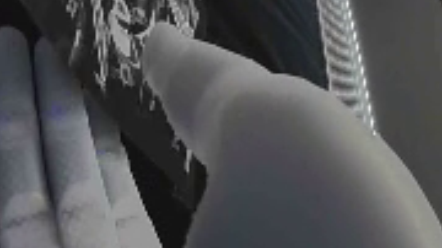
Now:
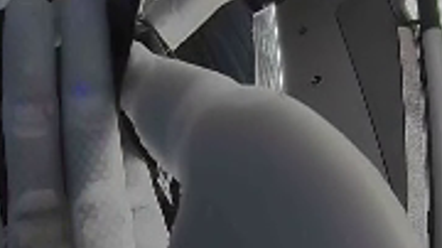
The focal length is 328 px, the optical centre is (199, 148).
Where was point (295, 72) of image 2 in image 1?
out of view
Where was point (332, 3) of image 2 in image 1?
out of view
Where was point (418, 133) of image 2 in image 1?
out of view
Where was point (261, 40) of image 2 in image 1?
out of view
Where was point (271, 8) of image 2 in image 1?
out of view
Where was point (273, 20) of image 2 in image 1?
out of view
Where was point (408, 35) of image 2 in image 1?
out of view
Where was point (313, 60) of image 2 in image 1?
out of view
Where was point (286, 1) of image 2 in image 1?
out of view
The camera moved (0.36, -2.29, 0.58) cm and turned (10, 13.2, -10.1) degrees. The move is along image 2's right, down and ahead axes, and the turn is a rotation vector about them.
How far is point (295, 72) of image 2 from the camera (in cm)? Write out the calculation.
Match in image 1: out of view, so can't triangulate
Estimated depth: about 226.0 cm
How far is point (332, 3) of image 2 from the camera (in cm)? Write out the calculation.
Match in image 1: out of view, so can't triangulate
Estimated depth: about 247.4 cm
